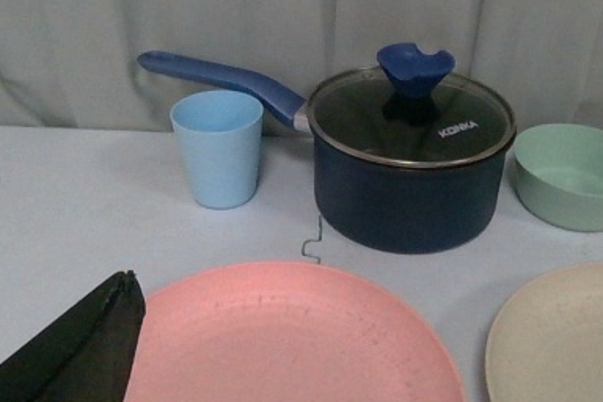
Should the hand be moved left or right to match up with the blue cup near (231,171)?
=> left
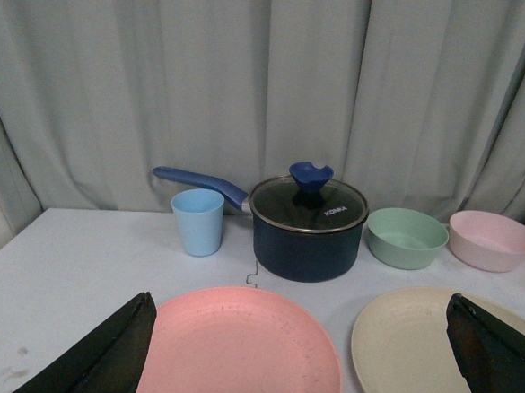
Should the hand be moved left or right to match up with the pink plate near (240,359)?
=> left
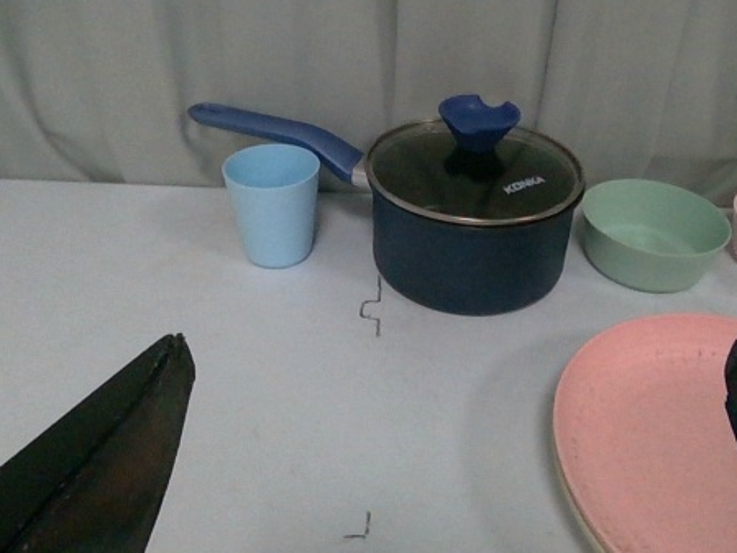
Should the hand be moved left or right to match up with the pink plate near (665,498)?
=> right
